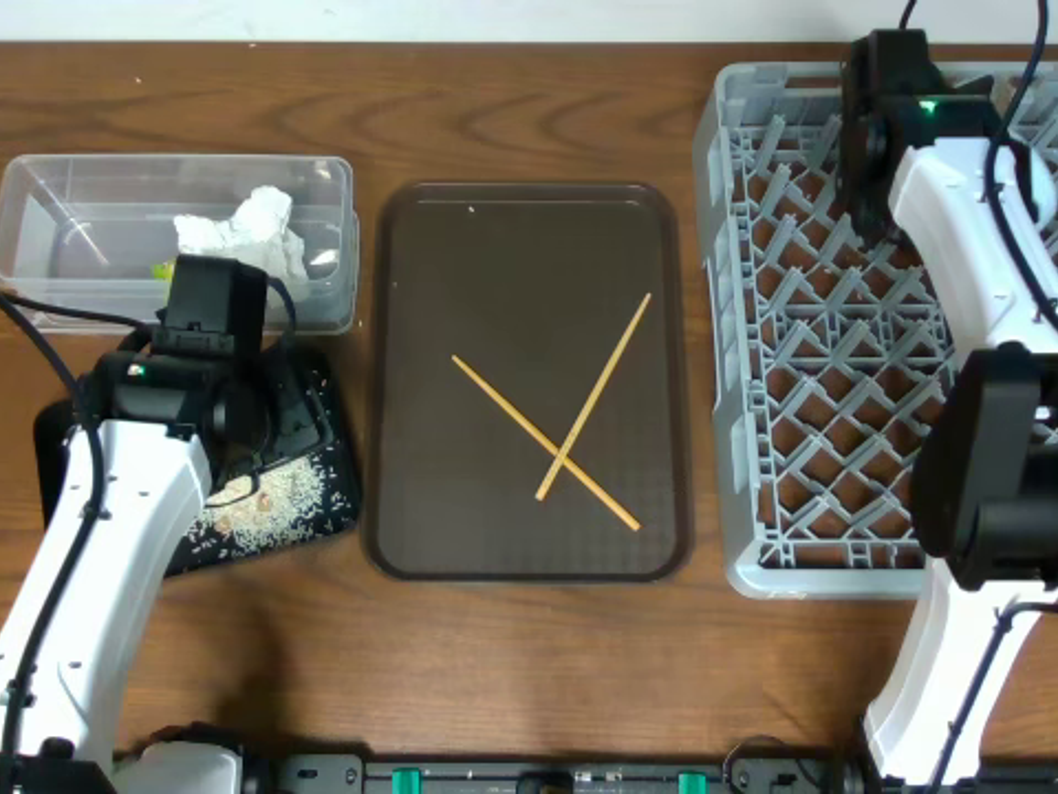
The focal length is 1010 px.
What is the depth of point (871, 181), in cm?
67.5
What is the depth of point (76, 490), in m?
0.499
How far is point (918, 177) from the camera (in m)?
0.614
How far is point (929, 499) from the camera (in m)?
0.559
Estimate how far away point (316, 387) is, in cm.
75.2
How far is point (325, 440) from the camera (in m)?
0.741
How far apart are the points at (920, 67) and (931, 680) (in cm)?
41.5
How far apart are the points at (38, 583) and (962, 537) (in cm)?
46.1
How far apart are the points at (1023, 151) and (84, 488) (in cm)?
68.5
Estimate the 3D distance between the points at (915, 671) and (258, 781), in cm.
44.1
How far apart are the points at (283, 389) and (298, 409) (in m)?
0.019
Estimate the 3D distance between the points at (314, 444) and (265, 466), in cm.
3.8
